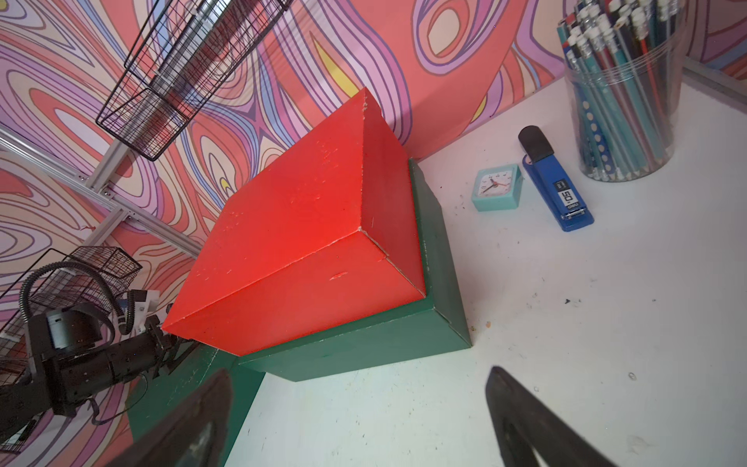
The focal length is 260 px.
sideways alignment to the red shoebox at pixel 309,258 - Left 4.7 cm.
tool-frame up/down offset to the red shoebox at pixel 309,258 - Down 3.4 cm.
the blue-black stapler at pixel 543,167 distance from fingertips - 37.9 cm.
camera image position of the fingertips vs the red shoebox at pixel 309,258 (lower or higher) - Lower.
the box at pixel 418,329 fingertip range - 21.6 cm.
